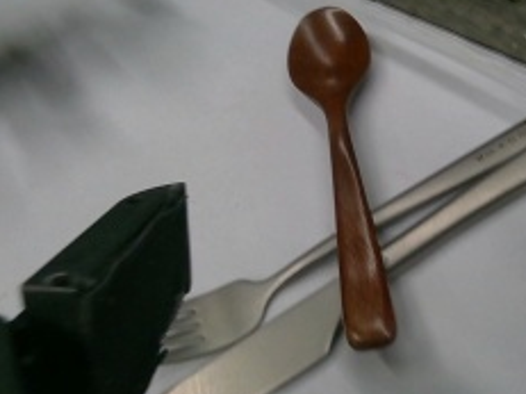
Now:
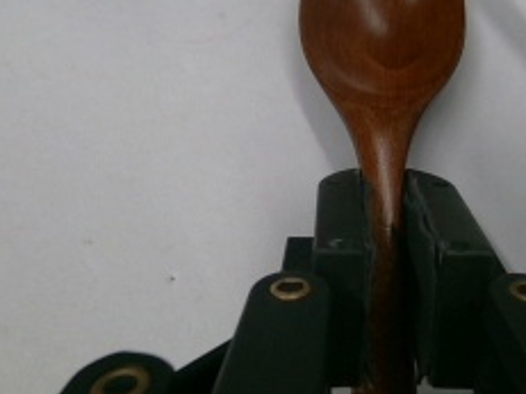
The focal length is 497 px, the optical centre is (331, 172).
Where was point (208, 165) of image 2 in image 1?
[243, 150]
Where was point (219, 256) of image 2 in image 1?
[256, 184]
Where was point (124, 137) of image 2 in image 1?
[198, 151]
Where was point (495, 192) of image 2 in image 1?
[394, 118]
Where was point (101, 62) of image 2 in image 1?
[181, 125]
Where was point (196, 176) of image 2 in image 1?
[238, 156]
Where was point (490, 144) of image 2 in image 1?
[388, 100]
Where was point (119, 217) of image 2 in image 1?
[201, 184]
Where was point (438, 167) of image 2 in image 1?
[362, 117]
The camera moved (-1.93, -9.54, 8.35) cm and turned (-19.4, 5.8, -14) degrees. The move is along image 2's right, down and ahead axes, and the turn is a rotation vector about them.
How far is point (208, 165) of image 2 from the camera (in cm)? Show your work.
In image 1: (243, 150)
Lens distortion: small
Without the rotation = (243, 150) rotated by (19.4, -5.8, 14) degrees = (211, -60)
Parallax in y = -60 - 165 = -225 px
Pixels from centre = -60 - 172 = -232 px
Depth = (focal length * move down - pixels from centre * move ahead) / parallax = (497 * (-9.54) - (-232) * 8.35) / (-225) = (-4741.38 - (-1937.2)) / (-225) = -2804.18 / (-225) = 12.5 cm
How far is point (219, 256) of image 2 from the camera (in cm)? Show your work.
In image 1: (256, 184)
Lens distortion: small
Without the rotation = (256, 184) rotated by (19.4, -5.8, 14) degrees = (219, -17)
Parallax in y = -17 - 256 = -273 px
Pixels from centre = -17 - 172 = -189 px
Depth = (focal length * move down - pixels from centre * move ahead) / parallax = (497 * (-9.54) - (-189) * 8.35) / (-273) = (-4741.38 - (-1578.15)) / (-273) = -3163.23 / (-273) = 11.6 cm
